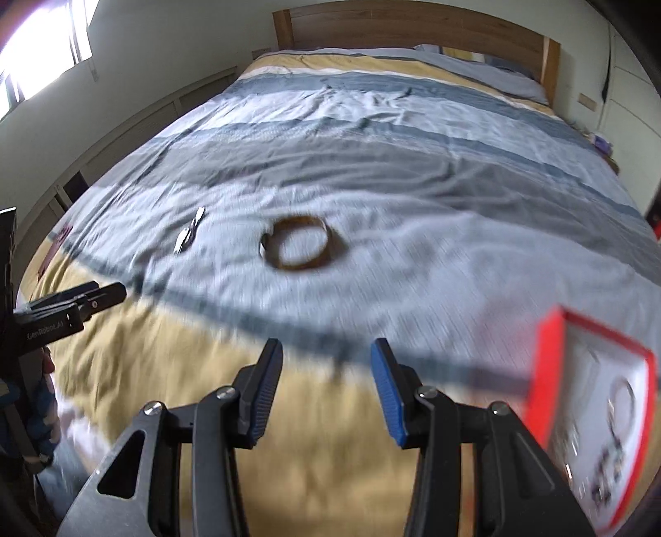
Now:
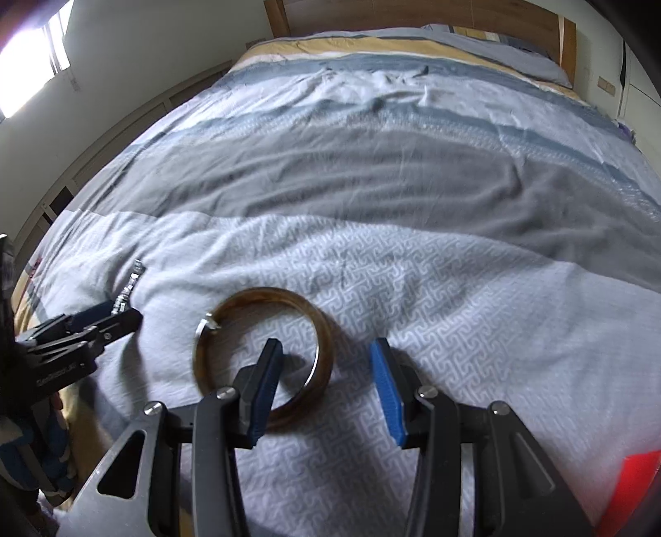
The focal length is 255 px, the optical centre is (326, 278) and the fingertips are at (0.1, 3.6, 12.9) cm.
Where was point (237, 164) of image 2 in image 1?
[270, 157]
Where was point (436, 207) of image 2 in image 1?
[390, 184]
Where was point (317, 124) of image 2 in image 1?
[322, 135]
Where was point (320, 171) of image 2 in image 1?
[325, 164]
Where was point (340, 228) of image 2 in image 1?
[337, 192]
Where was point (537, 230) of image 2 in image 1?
[451, 196]
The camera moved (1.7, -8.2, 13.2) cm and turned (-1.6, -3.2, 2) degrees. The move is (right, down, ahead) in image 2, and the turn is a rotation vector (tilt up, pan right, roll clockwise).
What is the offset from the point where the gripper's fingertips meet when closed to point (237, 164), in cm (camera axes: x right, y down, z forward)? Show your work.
In image 1: (270, 157)
Lens distortion: large, but it mostly cancels out here
Corrected for the turn = (270, 157) rotated by (1.6, 3.2, -2) degrees = (280, 151)
Shift in x = 280 - 237 = 43 px
Pixels from centre = 280 - 326 = -46 px
Depth = (focal length · move right - pixels from centre · move ahead) / shift = (255 · 1.7 - (-46) · 13.2) / 43 = (433.5 - (-607.2)) / 43 = 1040.7 / 43 = 24.2 cm
Right of the camera ≈ -9.6 cm
Down from the camera ≈ -12.3 cm
From the fingertips = (right, down, depth) - fingertips = (-9.6, -12.3, 24.2) - (0.1, 3.6, 12.9) = (-9.7, -15.9, 11.3) cm
Between the fingers? no
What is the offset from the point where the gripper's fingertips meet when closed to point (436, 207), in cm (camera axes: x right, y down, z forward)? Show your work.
In image 1: (390, 184)
Lens distortion: too large to triangulate
Depth by eye ≈ 16.2 cm
Right of the camera ≈ 7.7 cm
Down from the camera ≈ -5.0 cm
From the fingertips = (right, down, depth) - fingertips = (7.7, -5.0, 16.2) - (0.1, 3.6, 12.9) = (7.6, -8.6, 3.3) cm
Between the fingers? no
